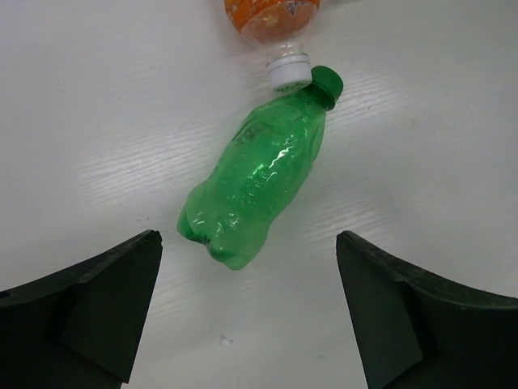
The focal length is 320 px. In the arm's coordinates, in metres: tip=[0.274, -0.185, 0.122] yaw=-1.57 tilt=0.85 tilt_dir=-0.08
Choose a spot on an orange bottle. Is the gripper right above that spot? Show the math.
Orange bottle: pixel (271, 16)
Going straight down, the gripper lands at: (244, 221)
Gap right in the image ≈ 0.019 m
Gap up in the image ≈ 0.132 m
Image right, in the arm's axes = (cos(yaw), sin(yaw)) = (cos(-1.57), sin(-1.57)) = (0.001, -1.000)
Image up, in the arm's axes = (-sin(yaw), cos(yaw)) = (1.000, 0.001)
Move = gap right × image right + gap up × image up = 0.019 × (0.001, -1.000) + 0.132 × (1.000, 0.001) = (0.132, -0.019) m
Target = tip + move = (0.274, -0.185) + (0.132, -0.019) = (0.406, -0.204) m
Length of the move = √(0.132² + (-0.019)²) = 0.133 m
Lined up (within 0.02 m)? 0.133 ≥ 0.02, so no
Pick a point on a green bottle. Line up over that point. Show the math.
Green bottle: pixel (255, 182)
Going straight down, the gripper lands at: (244, 221)
Gap right in the image ≈ 0.007 m
Gap up in the image ≈ 0.024 m
Image right, in the arm's axes = (cos(yaw), sin(yaw)) = (cos(-1.57), sin(-1.57)) = (0.001, -1.000)
Image up, in the arm's axes = (-sin(yaw), cos(yaw)) = (1.000, 0.001)
Move = gap right × image right + gap up × image up = 0.007 × (0.001, -1.000) + 0.024 × (1.000, 0.001) = (0.024, -0.007) m
Target = tip + move = (0.274, -0.185) + (0.024, -0.007) = (0.298, -0.192) m
Length of the move = √(0.024² + (-0.007)²) = 0.025 m
Already lined up (within 0.02 m)? 0.025 ≥ 0.02, so no
